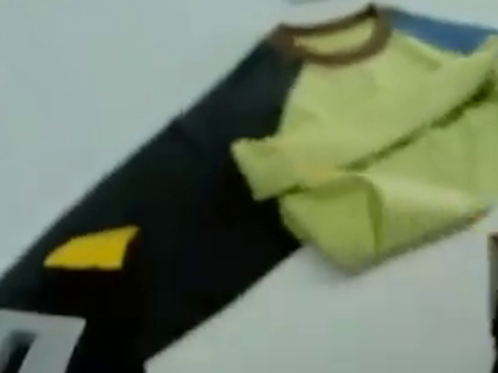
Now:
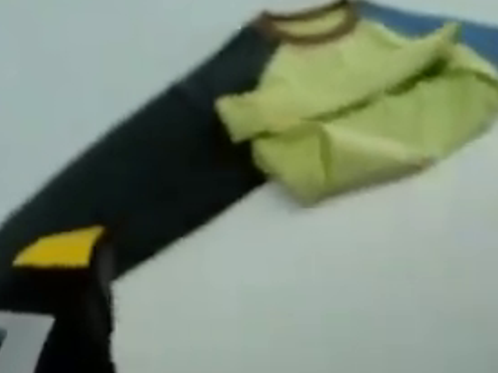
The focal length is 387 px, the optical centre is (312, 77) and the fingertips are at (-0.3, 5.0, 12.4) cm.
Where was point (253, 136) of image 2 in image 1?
[280, 192]
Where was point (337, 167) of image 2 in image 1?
[388, 229]
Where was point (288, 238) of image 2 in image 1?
[331, 317]
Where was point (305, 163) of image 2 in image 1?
[348, 225]
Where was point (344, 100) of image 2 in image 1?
[386, 139]
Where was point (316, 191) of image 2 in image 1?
[363, 258]
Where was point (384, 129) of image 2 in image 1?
[434, 172]
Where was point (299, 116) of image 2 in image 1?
[335, 164]
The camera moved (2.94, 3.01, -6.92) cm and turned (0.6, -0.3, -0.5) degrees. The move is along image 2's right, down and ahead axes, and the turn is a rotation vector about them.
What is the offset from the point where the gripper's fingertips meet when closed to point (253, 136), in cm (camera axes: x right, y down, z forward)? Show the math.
Same point in image 1: (280, 192)
Lens distortion: small
Without the rotation = (280, 192) rotated by (-0.6, 0.3, 0.5) degrees = (281, 196)
Parallax in y = 196 - 136 = 60 px
Pixels from centre = 196 - 77 = 119 px
Depth = (focal length * move down - pixels from centre * move ahead) / parallax = (387 * 3.01 - 119 * (-6.92)) / 60 = (1164.87 - (-823.48)) / 60 = 1988.35 / 60 = 33.1 cm
Right of the camera = (x - centre x) * depth / focal length = (253 - 312) * 33.1 / 387 = -5.0 cm
Down from the camera = (y - centre y) * depth / focal length = (136 - 77) * 33.1 / 387 = 5.0 cm
Offset = (right, down, depth) - fingertips = (-5.0, 5.0, 33.1) - (-0.3, 5.0, 12.4) = (-4.7, 0.0, 20.7) cm
Would closing now pinch that exact spot? no
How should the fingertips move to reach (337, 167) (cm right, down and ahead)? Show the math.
Same point in image 1: (388, 229)
Lens distortion: too large to triangulate
Estimated depth: about 30.1 cm
Right of the camera = (x - centre x) * depth / focal length = (337 - 312) * 30.1 / 387 = 1.9 cm
Down from the camera = (y - centre y) * depth / focal length = (167 - 77) * 30.1 / 387 = 7.0 cm
Offset = (right, down, depth) - fingertips = (1.9, 7.0, 30.1) - (-0.3, 5.0, 12.4) = (2.2, 2.0, 17.7) cm
Would closing now pinch that exact spot? no
